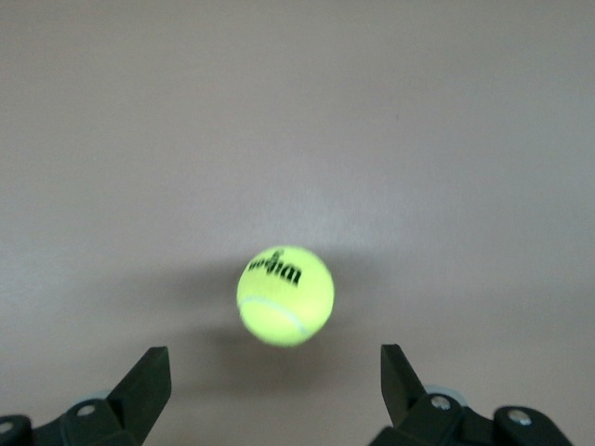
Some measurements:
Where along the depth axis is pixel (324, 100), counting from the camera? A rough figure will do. Roughly 30 cm.
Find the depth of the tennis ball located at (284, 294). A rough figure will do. Roughly 24 cm.
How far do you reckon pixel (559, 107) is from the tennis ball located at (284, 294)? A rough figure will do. Roughly 28 cm.
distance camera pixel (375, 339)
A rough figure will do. Roughly 29 cm.
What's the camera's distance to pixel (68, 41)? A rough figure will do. Roughly 31 cm.
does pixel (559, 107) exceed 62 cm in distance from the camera No.
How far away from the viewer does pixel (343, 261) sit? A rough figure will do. Roughly 29 cm.
